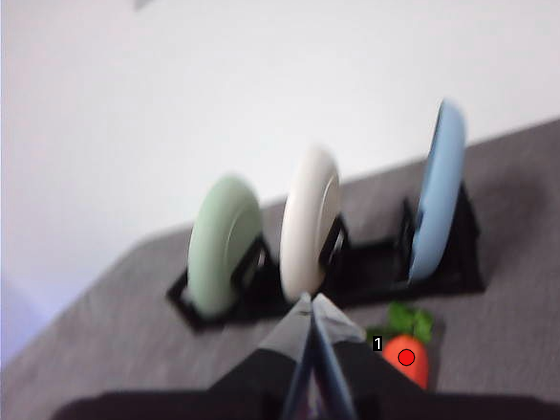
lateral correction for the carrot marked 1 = right
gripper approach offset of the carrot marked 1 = 19.2 cm
